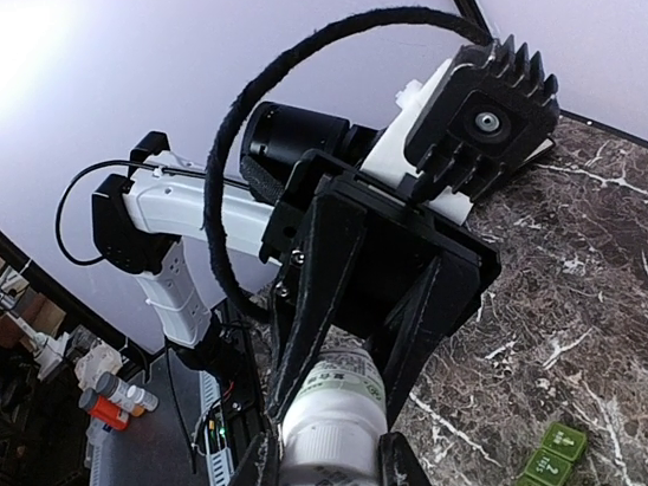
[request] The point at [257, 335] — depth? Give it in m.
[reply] 0.702 m
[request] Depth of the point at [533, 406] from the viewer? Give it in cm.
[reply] 36.1 cm
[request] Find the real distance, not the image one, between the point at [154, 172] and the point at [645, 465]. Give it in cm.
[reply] 52.2 cm
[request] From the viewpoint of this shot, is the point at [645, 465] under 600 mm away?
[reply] yes
